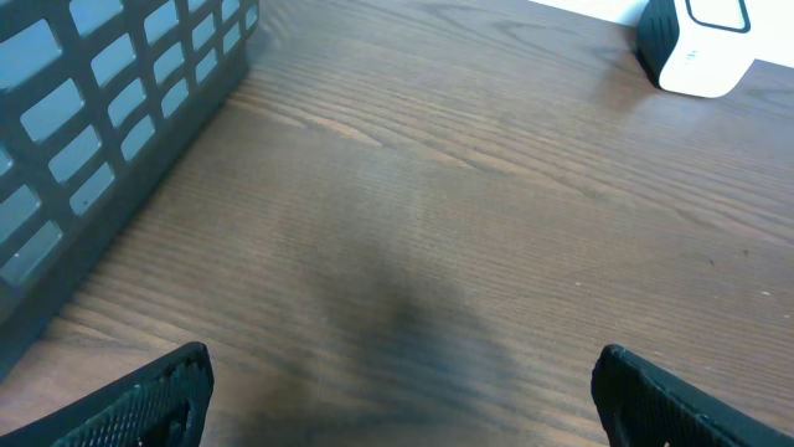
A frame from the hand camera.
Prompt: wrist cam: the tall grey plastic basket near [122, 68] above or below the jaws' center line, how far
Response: Up 2 in.

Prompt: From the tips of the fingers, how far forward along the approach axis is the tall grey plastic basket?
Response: 4 in.

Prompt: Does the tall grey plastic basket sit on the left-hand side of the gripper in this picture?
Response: Yes.

